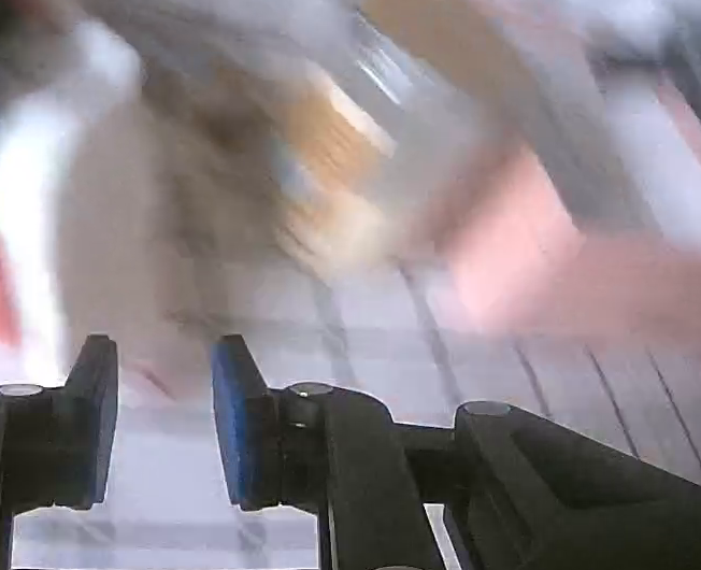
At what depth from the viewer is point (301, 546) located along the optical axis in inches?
9.40

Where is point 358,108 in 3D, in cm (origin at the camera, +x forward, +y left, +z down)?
(26.8, -0.4, -6.0)

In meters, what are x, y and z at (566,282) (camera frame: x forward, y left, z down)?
(0.324, -0.090, 0.001)

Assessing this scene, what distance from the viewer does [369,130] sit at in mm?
271

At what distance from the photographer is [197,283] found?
0.944 feet

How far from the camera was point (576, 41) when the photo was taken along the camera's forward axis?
1.584 feet

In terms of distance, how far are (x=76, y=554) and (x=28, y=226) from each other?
93mm

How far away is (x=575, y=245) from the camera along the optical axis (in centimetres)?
30.8

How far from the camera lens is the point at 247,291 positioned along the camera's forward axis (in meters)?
0.297

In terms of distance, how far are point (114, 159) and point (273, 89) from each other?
17.1cm

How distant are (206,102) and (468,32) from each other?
4.35 inches

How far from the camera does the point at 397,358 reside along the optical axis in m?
0.314

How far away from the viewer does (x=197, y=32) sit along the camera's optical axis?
377 mm

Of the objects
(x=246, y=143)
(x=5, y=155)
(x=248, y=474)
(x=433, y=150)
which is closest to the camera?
(x=248, y=474)

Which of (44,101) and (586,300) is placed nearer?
(44,101)

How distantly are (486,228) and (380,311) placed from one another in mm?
59

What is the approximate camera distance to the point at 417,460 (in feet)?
0.315

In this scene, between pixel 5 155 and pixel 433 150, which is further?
pixel 433 150

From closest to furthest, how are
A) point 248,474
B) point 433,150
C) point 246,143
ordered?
1. point 248,474
2. point 433,150
3. point 246,143

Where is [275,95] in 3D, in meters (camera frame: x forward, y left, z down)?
(0.400, 0.037, -0.097)

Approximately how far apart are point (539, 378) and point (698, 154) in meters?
0.215

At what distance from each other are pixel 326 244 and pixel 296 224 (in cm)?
1.4

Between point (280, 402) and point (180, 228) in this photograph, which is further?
point (180, 228)
